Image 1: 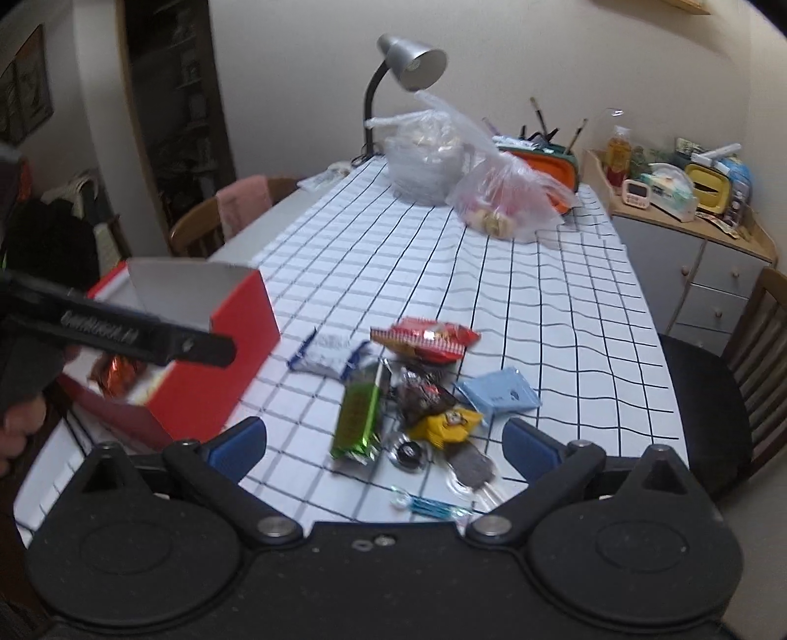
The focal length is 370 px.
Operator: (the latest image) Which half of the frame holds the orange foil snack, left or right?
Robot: Left
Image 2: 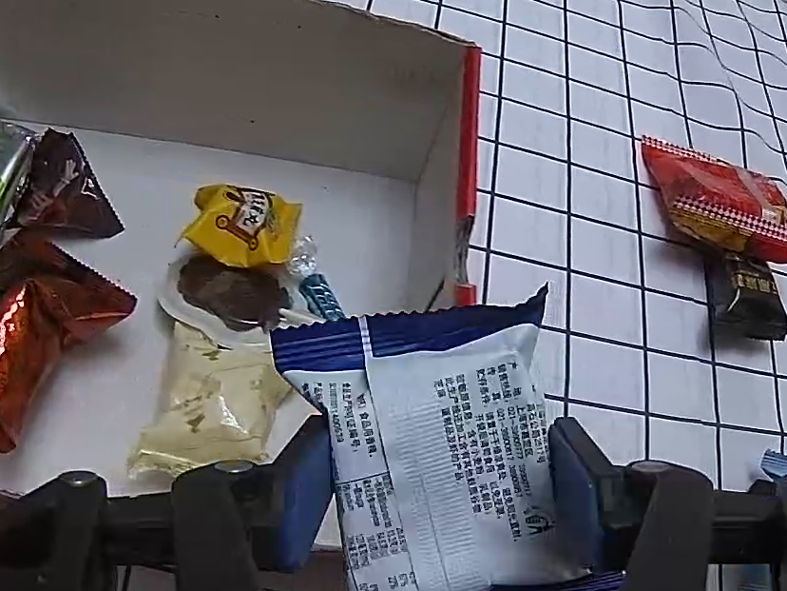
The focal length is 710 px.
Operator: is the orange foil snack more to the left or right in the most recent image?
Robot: Right
